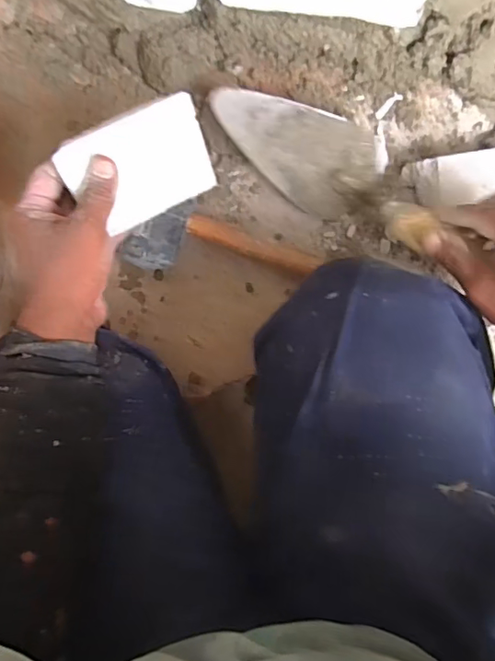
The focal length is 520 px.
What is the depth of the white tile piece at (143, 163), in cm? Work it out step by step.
Opposite edges: (69, 193), (201, 128)
Actual size: about 11.2 cm
Apparent size = sqrt((201 - 69)^2 + (193 - 128)^2) = 147 px
Distance = focal length * actual size / apparent size = 520 * 11.2 / 147 = 39.6 cm
